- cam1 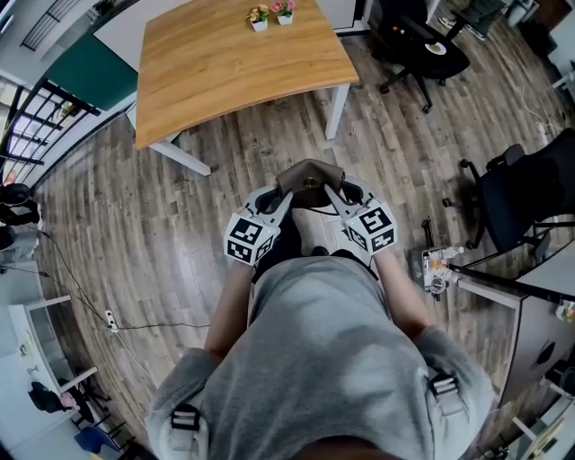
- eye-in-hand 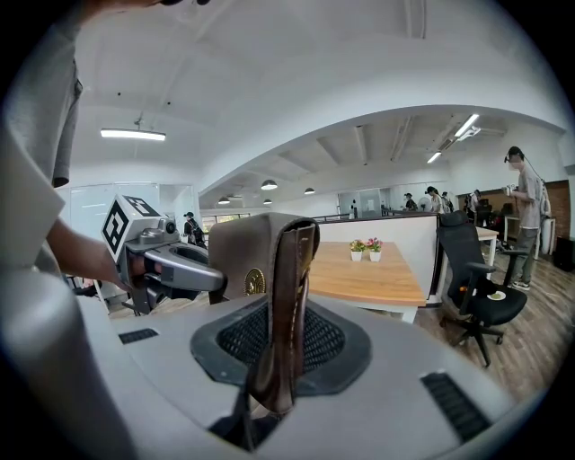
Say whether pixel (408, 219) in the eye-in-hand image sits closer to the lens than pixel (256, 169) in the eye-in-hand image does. Yes
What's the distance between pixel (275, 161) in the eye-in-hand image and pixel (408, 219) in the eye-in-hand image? 15.6 ft
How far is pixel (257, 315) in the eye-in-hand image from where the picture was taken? 0.3 ft
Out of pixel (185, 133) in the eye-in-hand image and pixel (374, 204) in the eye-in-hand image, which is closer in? Pixel (185, 133) in the eye-in-hand image
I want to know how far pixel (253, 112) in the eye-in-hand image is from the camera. 6.9 ft
